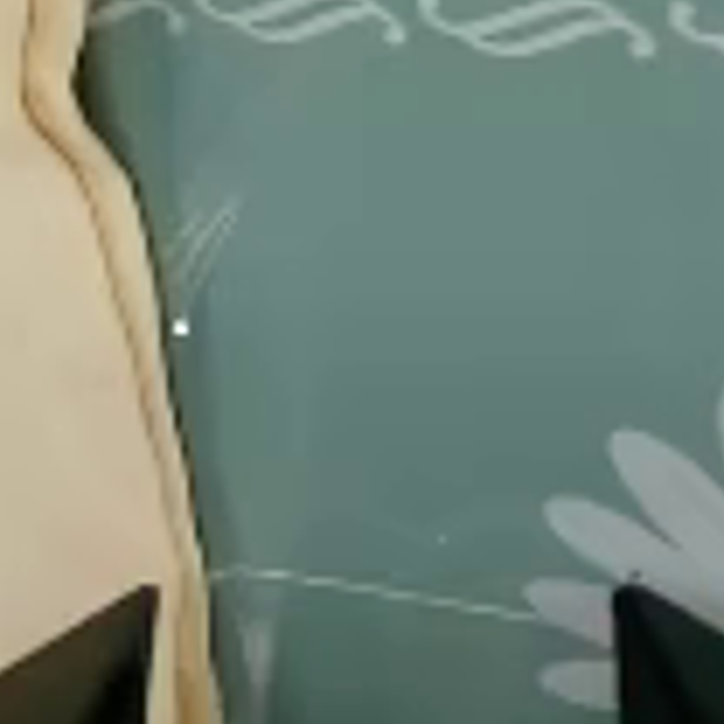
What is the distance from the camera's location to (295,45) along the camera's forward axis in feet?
0.773

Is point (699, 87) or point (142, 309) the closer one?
point (699, 87)

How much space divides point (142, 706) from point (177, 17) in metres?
0.106

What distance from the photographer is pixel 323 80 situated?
0.780 ft

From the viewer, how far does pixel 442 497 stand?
28.3 centimetres

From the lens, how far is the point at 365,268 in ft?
0.844

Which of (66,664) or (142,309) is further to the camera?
(142,309)

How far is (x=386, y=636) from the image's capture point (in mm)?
311

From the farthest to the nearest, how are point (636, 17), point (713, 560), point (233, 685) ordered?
1. point (233, 685)
2. point (713, 560)
3. point (636, 17)

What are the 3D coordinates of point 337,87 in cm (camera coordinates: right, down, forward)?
(-0.4, -4.1, 23.8)

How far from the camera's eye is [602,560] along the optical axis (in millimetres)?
278

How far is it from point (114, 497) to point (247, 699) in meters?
0.060

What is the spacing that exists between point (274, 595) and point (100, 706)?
0.487 ft

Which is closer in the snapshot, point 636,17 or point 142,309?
point 636,17

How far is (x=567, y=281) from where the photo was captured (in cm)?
24.5

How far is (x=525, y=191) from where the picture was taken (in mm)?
238

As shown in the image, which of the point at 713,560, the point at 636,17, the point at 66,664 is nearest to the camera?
the point at 66,664

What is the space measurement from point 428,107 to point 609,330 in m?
0.045

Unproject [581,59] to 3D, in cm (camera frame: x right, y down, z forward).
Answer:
(3.1, -4.2, 22.1)

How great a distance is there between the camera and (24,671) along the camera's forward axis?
167 millimetres

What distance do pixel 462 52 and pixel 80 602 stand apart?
158 millimetres

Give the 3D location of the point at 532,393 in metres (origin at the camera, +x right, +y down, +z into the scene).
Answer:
(0.028, 0.005, 0.261)

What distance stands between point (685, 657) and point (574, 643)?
0.123m
